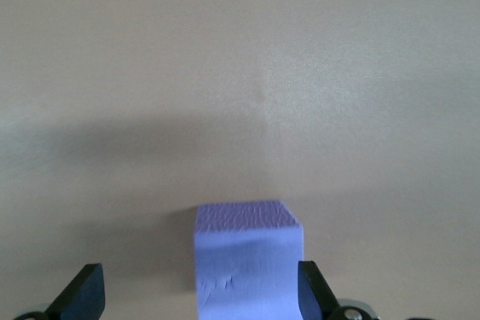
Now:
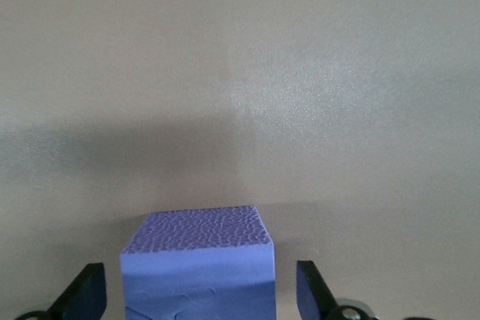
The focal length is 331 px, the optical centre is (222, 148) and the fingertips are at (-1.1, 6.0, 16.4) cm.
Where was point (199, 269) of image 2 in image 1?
[250, 244]
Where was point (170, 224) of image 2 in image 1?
[219, 213]
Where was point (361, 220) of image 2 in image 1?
[376, 211]
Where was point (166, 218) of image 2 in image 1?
[215, 209]
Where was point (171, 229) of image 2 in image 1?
[222, 217]
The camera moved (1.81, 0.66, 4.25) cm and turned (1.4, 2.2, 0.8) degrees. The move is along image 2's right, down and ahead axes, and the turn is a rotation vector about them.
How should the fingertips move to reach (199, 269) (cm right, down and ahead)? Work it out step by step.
Same point in image 1: (250, 244)
Lens distortion: small
With the camera's turn undone = (250, 244) rotated by (-1.4, -2.2, -0.8) degrees = (239, 252)
Shift in x = 239 - 199 = 40 px
Pixels from centre = 239 - 222 = 17 px
Depth = (focal length × move right - pixels from centre × move ahead) / shift = (331 × 1.81 - 17 × 4.25) / 40 = (599.11 - 72.25) / 40 = 526.86 / 40 = 13.2 cm
Right of the camera = (x - centre x) × depth / focal length = (199 - 222) × 13.2 / 331 = -0.9 cm
Down from the camera = (y - centre y) × depth / focal length = (269 - 148) × 13.2 / 331 = 4.8 cm
From the fingertips = (right, down, depth) - fingertips = (-0.9, 4.8, 13.2) - (-1.1, 6.0, 16.4) = (0.2, -1.2, -3.2) cm
Between the fingers? maybe
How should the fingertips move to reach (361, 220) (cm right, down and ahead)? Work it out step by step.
Same point in image 1: (376, 211)
Lens distortion: small
With the camera's turn undone = (376, 211) rotated by (-1.4, -2.2, -0.8) degrees = (362, 216)
Shift in y = 216 - 220 = -4 px, too small to triangulate
Depth by eye ≈ 19.0 cm
Right of the camera = (x - centre x) × depth / focal length = (361 - 222) × 19.0 / 331 = 8.0 cm
Down from the camera = (y - centre y) × depth / focal length = (220 - 148) × 19.0 / 331 = 4.1 cm
From the fingertips = (right, down, depth) - fingertips = (8.0, 4.1, 19.0) - (-1.1, 6.0, 16.4) = (9.1, -1.9, 2.6) cm
Between the fingers? no
